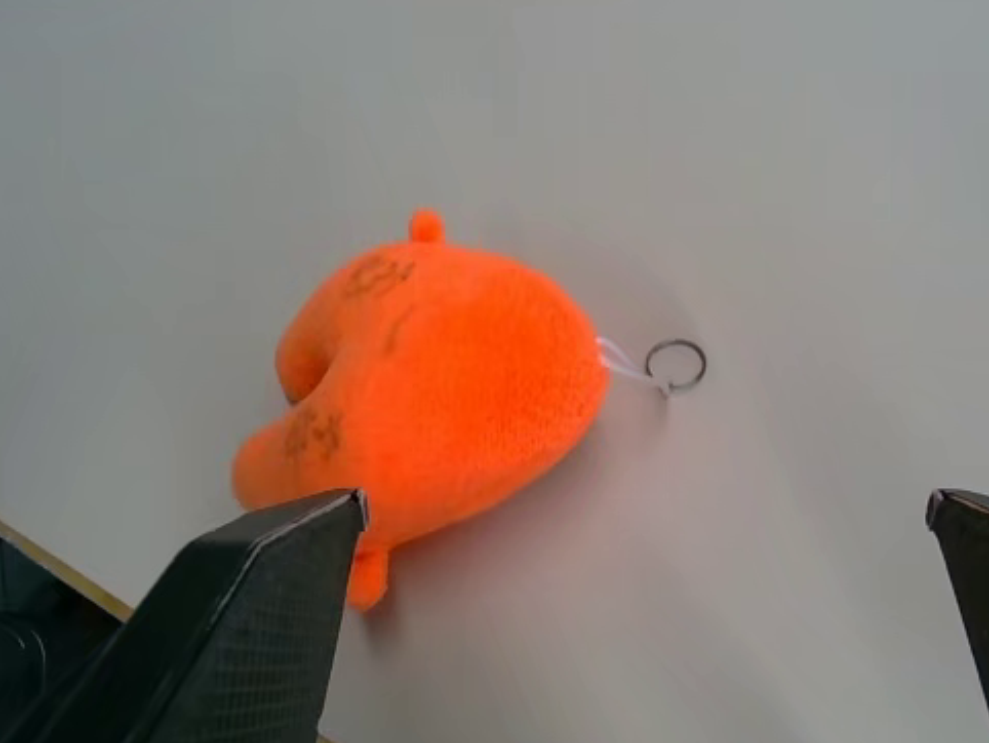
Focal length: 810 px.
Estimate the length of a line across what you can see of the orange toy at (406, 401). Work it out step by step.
Real span ≈ 6.9 cm
Opposite edges: (308, 303), (505, 500)
Apparent span = √((505 - 308)² + (500 - 303)²) = 279 px
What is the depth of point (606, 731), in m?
0.185
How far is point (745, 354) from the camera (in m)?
0.222
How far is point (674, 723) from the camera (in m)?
0.183
